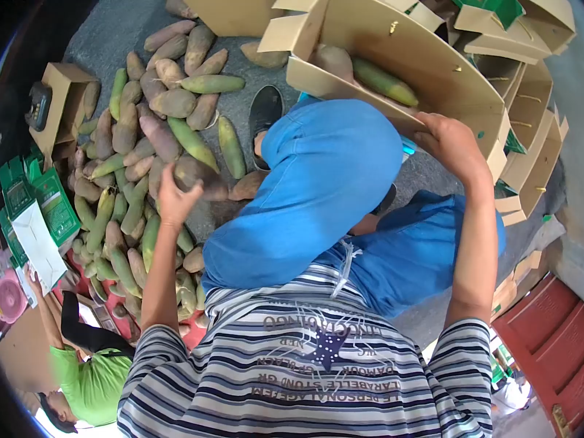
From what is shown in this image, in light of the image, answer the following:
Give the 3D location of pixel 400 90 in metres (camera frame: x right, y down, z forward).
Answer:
(0.244, -0.297, 0.410)

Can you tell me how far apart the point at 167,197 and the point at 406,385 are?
48.0cm

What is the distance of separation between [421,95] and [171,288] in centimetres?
67.3

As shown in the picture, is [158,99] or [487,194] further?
[158,99]

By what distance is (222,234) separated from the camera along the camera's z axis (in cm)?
35.7

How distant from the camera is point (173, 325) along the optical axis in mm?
353

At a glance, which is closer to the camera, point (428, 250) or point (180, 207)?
point (428, 250)

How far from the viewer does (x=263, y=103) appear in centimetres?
53.8

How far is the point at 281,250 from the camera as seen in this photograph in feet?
0.884

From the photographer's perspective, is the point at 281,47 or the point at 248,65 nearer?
the point at 281,47

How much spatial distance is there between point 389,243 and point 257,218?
0.795 ft

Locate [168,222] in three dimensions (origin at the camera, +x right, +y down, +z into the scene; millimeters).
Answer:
(-237, 7, 385)

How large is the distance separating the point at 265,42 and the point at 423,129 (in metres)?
0.257

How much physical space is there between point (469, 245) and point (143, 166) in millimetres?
843

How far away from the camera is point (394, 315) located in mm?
391

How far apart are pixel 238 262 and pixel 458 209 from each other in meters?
0.357

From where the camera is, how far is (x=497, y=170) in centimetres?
26.9

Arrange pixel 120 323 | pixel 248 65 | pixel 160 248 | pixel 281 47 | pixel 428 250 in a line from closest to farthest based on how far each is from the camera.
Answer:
pixel 281 47 < pixel 428 250 < pixel 160 248 < pixel 248 65 < pixel 120 323

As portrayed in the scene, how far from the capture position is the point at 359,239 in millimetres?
422

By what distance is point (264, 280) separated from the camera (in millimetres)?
329

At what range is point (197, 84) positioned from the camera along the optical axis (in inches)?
17.58

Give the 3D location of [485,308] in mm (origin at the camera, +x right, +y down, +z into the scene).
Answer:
(284, 137, 220)

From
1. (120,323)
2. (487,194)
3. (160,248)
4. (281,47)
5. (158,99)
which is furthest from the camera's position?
(120,323)
